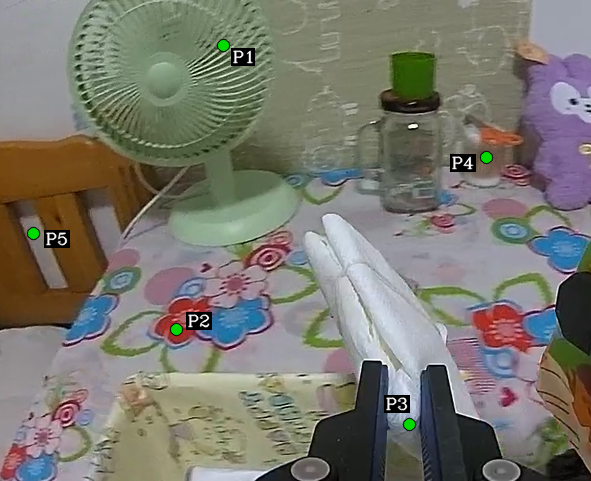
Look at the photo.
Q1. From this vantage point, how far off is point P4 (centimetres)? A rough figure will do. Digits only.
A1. 59

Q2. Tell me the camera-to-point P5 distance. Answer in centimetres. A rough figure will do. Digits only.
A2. 80

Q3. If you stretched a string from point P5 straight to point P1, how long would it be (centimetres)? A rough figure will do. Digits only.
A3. 59

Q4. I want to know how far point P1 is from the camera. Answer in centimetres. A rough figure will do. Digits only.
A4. 42

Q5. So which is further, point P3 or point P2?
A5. point P2

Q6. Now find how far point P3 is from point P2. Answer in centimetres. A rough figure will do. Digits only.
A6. 37

